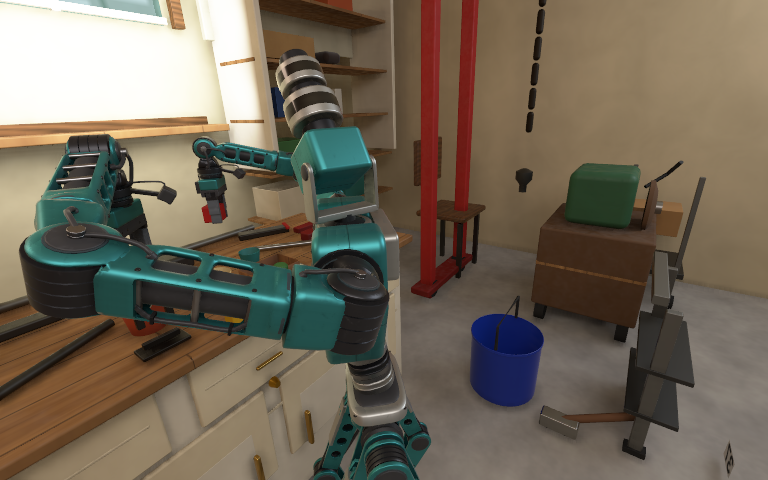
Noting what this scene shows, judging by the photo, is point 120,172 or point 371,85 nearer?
point 120,172

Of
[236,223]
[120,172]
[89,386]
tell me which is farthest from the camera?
[236,223]

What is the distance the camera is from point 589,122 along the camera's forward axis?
9.593 feet

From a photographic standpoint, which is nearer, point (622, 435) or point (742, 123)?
point (622, 435)

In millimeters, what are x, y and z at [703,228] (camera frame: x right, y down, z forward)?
(2455, -88, 2704)

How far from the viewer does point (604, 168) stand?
2.21 meters

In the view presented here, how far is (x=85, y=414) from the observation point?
2.397ft

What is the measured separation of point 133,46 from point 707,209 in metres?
4.25

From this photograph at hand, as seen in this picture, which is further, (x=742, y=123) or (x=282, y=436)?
(x=742, y=123)

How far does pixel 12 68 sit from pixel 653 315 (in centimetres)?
357.2

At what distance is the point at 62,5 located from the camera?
6.434 feet

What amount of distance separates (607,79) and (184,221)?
352.9 cm

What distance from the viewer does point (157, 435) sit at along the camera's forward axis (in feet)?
2.90

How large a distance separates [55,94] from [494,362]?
9.463 ft

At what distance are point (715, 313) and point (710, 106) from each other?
145.4 cm

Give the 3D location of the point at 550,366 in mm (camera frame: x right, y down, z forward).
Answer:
(959, 728, 2027)

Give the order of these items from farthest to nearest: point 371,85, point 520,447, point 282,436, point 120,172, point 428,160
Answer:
point 371,85
point 428,160
point 520,447
point 282,436
point 120,172

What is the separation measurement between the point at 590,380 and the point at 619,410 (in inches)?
8.09

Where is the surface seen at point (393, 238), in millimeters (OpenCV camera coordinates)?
(16, -3, 594)

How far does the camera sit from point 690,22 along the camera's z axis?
2410 millimetres

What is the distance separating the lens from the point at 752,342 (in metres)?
2.16

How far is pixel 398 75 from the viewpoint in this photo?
149.72 inches

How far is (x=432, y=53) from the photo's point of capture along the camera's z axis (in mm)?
2166
